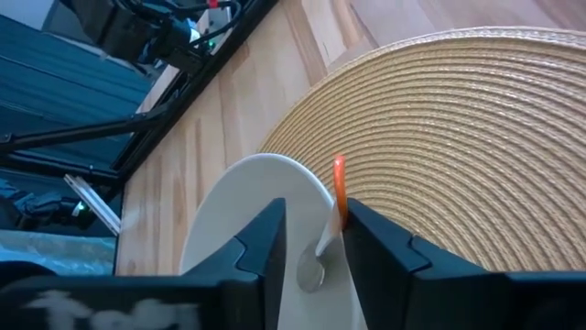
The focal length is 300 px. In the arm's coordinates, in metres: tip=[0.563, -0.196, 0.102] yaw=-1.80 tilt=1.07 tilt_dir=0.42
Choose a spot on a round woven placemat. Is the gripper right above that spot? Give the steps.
Round woven placemat: pixel (450, 114)
Going straight down, the gripper lands at: (434, 243)
Offset right in the image ≈ 0.025 m
Offset up in the image ≈ 0.074 m
Image right, in the arm's axes = (cos(yaw), sin(yaw)) = (cos(-1.80), sin(-1.80)) = (-0.227, -0.974)
Image up, in the arm's axes = (-sin(yaw), cos(yaw)) = (0.974, -0.227)
Move = offset right × image right + offset up × image up = 0.025 × (-0.227, -0.974) + 0.074 × (0.974, -0.227) = (0.066, -0.041) m
Target = tip + move = (0.563, -0.196) + (0.066, -0.041) = (0.629, -0.237) m
Distance to move = √(0.066² + (-0.041)²) = 0.078 m
Lined up (within 0.02 m)? 0.078 ≥ 0.02, so no
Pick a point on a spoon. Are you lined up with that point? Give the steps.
Spoon: pixel (309, 264)
Going straight down, the gripper lands at: (434, 243)
Offset right in the image ≈ -0.095 m
Offset up in the image ≈ -0.005 m
Image right, in the arm's axes = (cos(yaw), sin(yaw)) = (cos(-1.80), sin(-1.80)) = (-0.227, -0.974)
Image up, in the arm's axes = (-sin(yaw), cos(yaw)) = (0.974, -0.227)
Move = offset right × image right + offset up × image up = -0.095 × (-0.227, -0.974) + (-0.005) × (0.974, -0.227) = (0.017, 0.094) m
Target = tip + move = (0.563, -0.196) + (0.017, 0.094) = (0.580, -0.102) m
Distance to move = √(0.017² + 0.094²) = 0.096 m
Lined up (within 0.02 m)? 0.096 ≥ 0.02, so no
